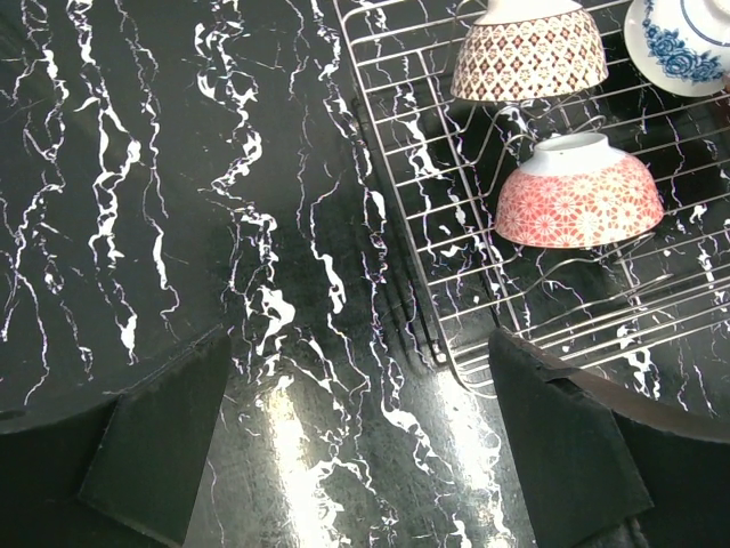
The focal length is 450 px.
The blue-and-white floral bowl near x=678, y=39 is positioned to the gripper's right.
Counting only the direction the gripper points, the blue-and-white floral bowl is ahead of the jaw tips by 13 inches.
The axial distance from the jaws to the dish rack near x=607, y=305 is 6 inches.
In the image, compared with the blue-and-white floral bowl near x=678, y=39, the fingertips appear lower.
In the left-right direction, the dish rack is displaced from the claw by 9 inches right.
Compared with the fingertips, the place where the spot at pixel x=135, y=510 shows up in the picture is lower.
